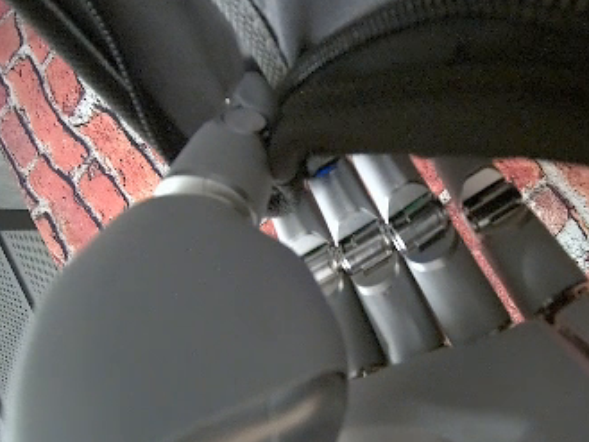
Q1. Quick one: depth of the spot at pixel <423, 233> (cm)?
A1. 9.8

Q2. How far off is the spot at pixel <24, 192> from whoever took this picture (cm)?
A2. 73.5

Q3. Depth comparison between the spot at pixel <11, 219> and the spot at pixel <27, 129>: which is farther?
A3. spot at pixel <11, 219>

